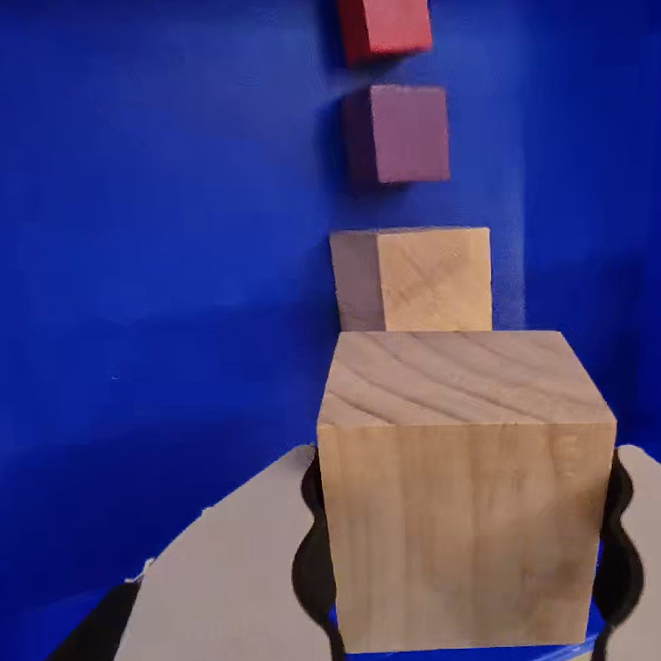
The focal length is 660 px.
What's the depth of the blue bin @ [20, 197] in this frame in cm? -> 21.6
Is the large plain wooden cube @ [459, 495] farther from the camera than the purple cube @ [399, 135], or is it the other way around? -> purple cube
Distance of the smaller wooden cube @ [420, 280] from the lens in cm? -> 20.9
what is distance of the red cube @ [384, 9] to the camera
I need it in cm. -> 21.7
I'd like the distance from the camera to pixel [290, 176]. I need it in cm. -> 23.6
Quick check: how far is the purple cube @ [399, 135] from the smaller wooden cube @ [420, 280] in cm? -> 4.2
